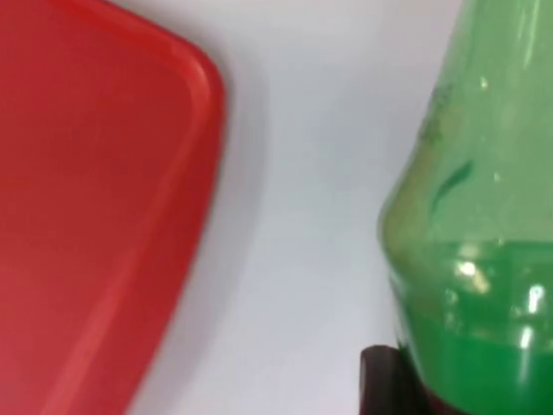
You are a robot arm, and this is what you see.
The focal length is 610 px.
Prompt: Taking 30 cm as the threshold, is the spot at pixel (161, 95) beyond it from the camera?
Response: No.

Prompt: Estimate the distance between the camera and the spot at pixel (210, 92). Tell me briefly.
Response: The camera is 22.4 cm from the spot at pixel (210, 92).

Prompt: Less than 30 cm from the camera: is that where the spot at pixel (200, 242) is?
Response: Yes.

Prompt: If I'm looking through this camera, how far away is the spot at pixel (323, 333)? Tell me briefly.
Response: Depth: 23.8 cm.

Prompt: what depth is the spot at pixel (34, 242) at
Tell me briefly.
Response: Roughly 25.6 cm from the viewpoint.

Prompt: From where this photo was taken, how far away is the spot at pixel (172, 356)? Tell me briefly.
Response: Somewhere near 24.9 cm.

